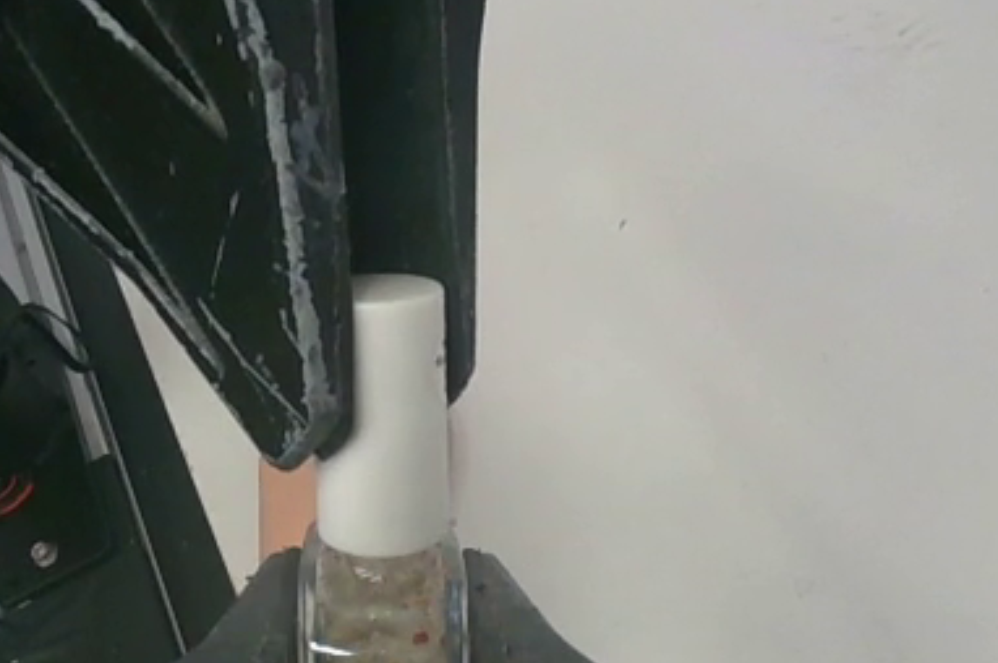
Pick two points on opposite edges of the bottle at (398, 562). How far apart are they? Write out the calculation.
Real size: about 1.9 cm
Opposite edges: (301, 562), (461, 562)
Size in pixels = 461 - 301 = 160 px
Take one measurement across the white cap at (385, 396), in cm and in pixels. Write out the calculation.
Real size: about 3.2 cm
Opposite edges: (385, 275), (385, 557)
Size in pixels = 557 - 275 = 282 px
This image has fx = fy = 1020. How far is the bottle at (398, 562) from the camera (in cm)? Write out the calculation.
Distance = focal length * real size / size in pixels = 1020 * 1.9 / 160 = 12.1 cm
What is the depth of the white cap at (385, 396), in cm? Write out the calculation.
Distance = focal length * real size / size in pixels = 1020 * 3.2 / 282 = 11.6 cm
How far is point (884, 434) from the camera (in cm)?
45.8
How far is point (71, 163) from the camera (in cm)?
11.6
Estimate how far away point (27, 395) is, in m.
0.537
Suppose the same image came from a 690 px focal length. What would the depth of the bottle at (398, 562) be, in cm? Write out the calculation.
Distance = focal length * real size / size in pixels = 690 * 1.9 / 160 = 8.2 cm
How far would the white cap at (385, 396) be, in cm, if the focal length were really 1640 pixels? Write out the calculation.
Distance = focal length * real size / size in pixels = 1640 * 3.2 / 282 = 18.6 cm
